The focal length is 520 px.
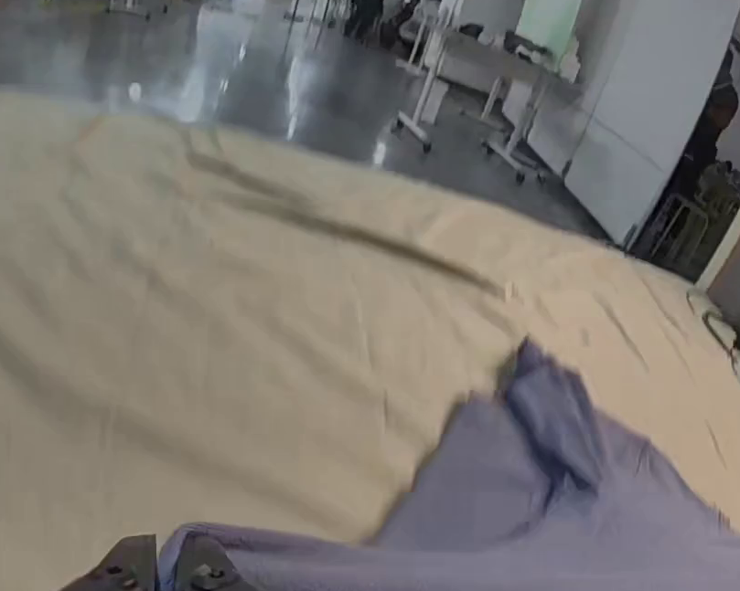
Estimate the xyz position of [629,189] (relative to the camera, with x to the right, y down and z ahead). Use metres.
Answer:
(1.627, -0.627, 2.993)

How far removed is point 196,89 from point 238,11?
3658mm

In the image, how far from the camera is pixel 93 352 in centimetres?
34.7

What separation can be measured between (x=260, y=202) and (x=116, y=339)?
1.087ft

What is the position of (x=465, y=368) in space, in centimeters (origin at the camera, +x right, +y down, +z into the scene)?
(9.8, 7.2, 52.9)

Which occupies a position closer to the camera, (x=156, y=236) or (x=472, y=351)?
(x=156, y=236)

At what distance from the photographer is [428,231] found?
2.548ft

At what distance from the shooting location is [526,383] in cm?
51.6

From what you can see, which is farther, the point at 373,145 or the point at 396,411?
the point at 373,145

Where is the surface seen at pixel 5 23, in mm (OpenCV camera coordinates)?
(-2805, -2396, 3180)

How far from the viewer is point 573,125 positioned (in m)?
3.744

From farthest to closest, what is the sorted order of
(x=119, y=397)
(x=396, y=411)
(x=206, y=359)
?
(x=396, y=411) > (x=206, y=359) > (x=119, y=397)

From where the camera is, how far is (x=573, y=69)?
3.542m

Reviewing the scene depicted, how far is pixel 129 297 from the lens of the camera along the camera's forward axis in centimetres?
41.4

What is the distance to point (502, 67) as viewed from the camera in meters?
3.188

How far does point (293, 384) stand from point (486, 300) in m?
0.340

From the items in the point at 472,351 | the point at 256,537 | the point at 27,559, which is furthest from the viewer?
the point at 472,351

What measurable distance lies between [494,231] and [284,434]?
2.087ft

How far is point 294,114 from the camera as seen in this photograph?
9.534 ft

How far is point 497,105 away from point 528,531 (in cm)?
515.9

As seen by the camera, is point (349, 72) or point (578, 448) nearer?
point (578, 448)

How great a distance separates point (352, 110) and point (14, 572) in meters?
3.451

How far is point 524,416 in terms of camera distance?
483 mm
